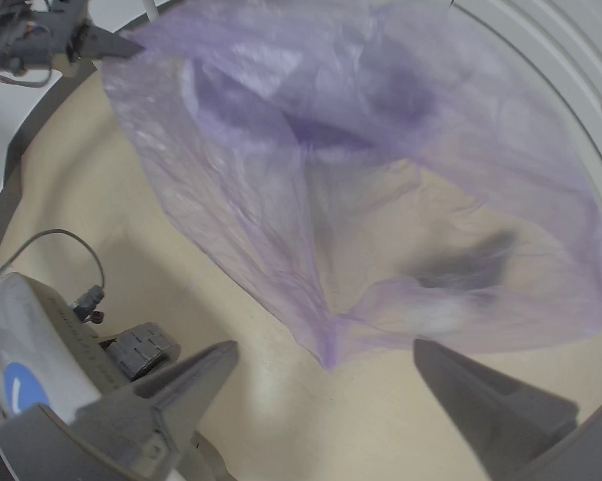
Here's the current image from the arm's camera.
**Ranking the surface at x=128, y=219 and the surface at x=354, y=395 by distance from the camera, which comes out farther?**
surface at x=128, y=219

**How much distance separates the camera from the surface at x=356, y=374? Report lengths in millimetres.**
299

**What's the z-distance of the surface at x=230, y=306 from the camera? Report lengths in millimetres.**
322

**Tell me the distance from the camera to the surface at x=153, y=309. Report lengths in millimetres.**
314

